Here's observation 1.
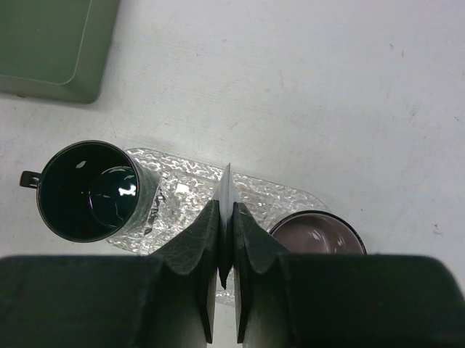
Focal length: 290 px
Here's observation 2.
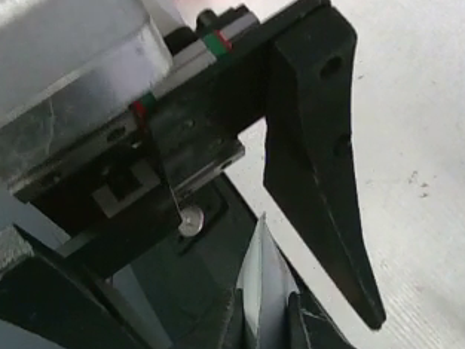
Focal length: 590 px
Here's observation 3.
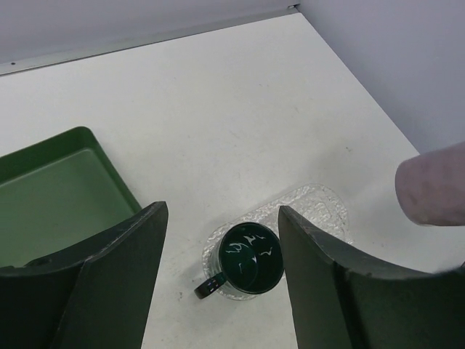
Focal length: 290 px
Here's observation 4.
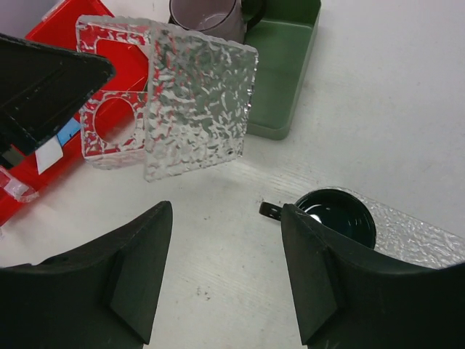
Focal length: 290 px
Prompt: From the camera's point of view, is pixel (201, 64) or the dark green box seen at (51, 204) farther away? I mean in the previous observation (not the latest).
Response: pixel (201, 64)

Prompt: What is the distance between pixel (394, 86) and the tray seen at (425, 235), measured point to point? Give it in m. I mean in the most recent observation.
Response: 0.196 meters

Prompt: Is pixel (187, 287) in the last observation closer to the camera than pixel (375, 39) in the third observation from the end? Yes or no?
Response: yes

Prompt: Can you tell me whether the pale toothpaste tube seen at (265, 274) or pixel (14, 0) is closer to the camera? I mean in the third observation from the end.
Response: pixel (14, 0)

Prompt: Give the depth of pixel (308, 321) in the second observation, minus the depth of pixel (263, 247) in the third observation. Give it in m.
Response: -0.286 meters

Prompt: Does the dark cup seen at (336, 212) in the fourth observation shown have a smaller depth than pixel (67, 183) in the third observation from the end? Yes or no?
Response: no

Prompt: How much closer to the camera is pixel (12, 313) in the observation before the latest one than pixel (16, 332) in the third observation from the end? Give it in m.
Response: 0.615 meters

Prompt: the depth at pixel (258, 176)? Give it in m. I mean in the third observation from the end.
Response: 0.512 meters

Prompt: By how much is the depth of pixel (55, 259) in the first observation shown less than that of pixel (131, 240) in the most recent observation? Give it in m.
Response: 0.058 meters

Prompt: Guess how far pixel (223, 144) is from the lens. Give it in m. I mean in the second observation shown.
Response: 0.192 meters

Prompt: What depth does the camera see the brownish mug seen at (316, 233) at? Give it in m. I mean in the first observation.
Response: 0.311 meters

